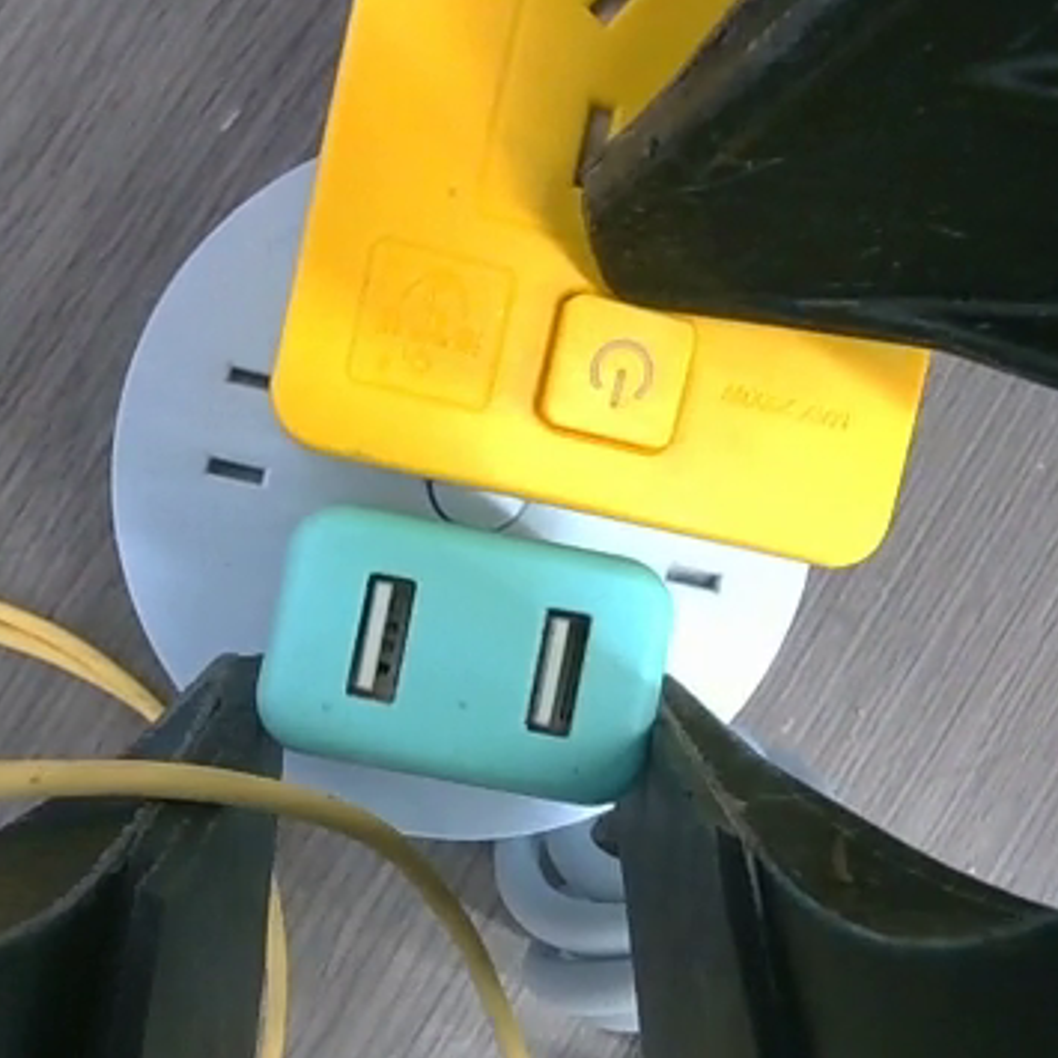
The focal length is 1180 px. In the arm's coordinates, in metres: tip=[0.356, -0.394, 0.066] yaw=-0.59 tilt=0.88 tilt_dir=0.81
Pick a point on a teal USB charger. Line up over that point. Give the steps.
Teal USB charger: pixel (442, 651)
Where the gripper would land: (447, 689)
Gap right in the picture ≈ -0.006 m
Gap up in the picture ≈ 0.008 m
Picture right, in the arm's axes = (cos(yaw), sin(yaw)) = (cos(-0.59), sin(-0.59)) = (0.831, -0.556)
Picture up, in the arm's axes = (-sin(yaw), cos(yaw)) = (0.556, 0.831)
Move = gap right * picture right + gap up * picture up = -0.006 * (0.831, -0.556) + 0.008 * (0.556, 0.831) = (-0.001, 0.010) m
New position = tip + move = (0.356, -0.394) + (-0.001, 0.010) = (0.355, -0.384) m
Distance to move = sqrt((-0.001)^2 + 0.010^2) = 0.010 m
Already lined up (within 0.02 m)? 0.010 < 0.02, so yes
